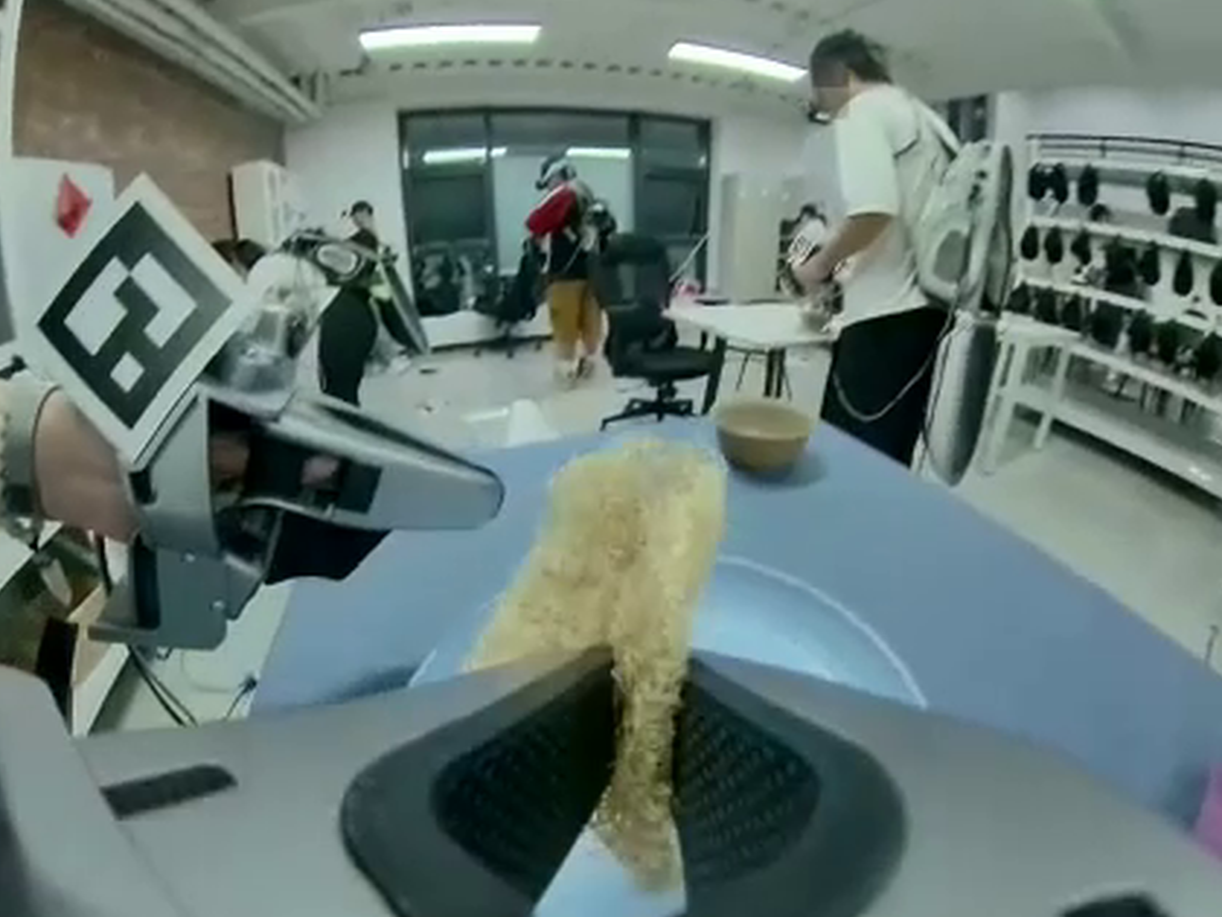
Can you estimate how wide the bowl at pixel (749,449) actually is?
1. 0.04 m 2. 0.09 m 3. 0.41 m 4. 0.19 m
2.
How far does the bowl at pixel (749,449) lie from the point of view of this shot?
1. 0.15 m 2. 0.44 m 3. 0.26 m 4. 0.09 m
2.
